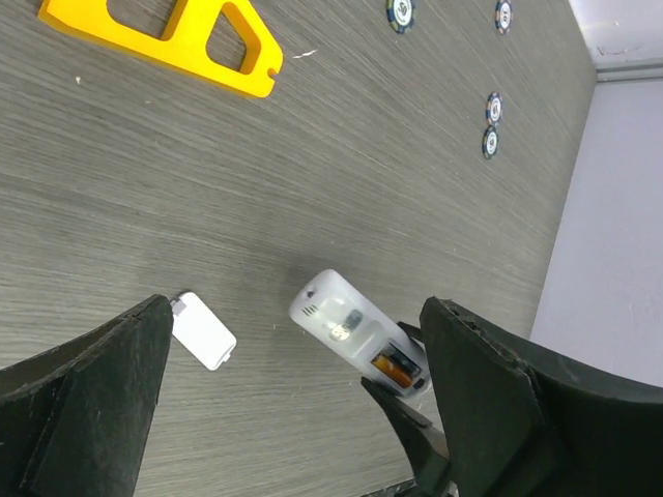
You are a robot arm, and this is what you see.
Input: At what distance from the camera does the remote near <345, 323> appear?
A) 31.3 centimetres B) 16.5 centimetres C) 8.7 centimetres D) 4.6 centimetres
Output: A
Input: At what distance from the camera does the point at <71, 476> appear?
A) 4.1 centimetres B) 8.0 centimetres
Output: B
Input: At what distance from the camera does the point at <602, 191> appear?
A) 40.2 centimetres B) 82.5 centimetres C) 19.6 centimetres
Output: B
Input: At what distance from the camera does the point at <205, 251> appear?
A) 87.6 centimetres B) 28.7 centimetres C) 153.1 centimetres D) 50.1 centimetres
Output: B
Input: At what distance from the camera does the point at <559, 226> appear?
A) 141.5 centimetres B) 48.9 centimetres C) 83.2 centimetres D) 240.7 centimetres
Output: C
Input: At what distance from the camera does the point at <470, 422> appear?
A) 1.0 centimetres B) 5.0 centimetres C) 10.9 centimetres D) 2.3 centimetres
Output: C
